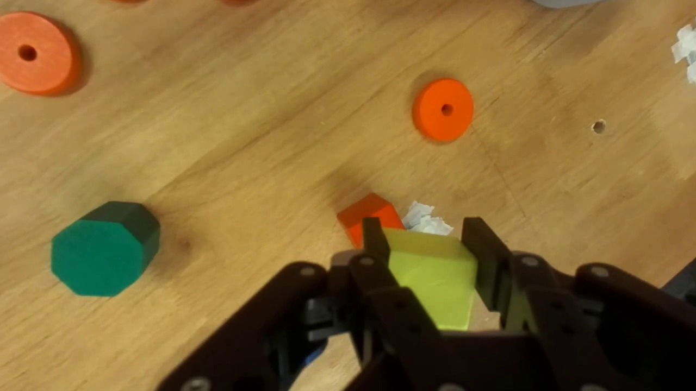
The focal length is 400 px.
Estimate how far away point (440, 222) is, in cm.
26.3
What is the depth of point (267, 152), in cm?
22.8
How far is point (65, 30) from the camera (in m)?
0.19
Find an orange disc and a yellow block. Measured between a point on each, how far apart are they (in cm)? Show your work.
Orange disc: pixel (443, 106), depth ~ 24.4 cm
Yellow block: pixel (433, 264), depth ~ 14.9 cm
Offset across the image ~ 8.5 cm
Depth offset = 24.4 - 14.9 = 9.5 cm
Total distance = sqrt(offset across the image**2 + depth offset**2) = sqrt(8.5**2 + 9.5**2) = 12.7 cm
